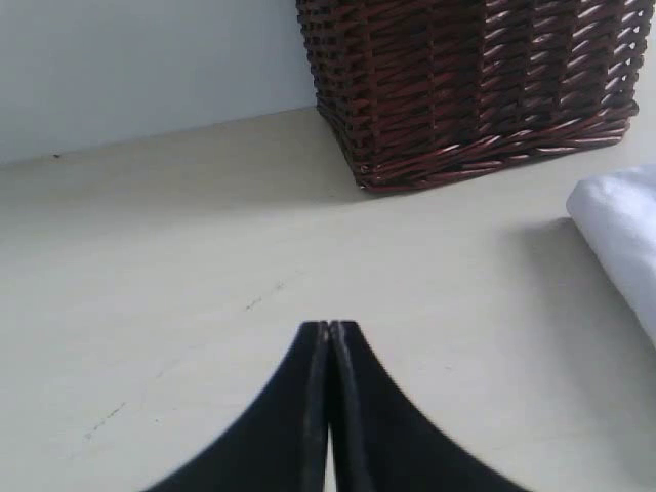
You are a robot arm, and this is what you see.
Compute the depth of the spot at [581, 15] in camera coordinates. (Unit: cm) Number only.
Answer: 41.0
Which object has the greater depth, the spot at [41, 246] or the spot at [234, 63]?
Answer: spot at [234, 63]
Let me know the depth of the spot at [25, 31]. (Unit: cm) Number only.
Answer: 55.9
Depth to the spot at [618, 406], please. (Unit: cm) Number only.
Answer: 27.8
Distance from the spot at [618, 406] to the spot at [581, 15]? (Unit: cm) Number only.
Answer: 30.1
